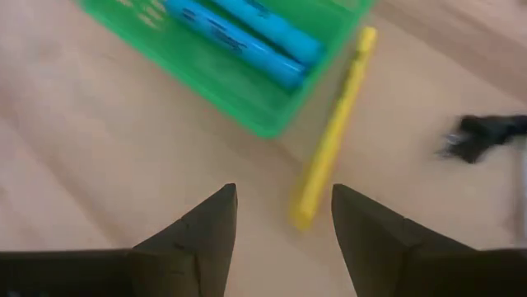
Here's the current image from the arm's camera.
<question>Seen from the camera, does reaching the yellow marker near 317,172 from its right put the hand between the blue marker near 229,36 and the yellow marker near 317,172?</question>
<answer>no</answer>
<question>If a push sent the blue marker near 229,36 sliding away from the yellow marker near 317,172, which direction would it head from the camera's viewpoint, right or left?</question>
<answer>left</answer>
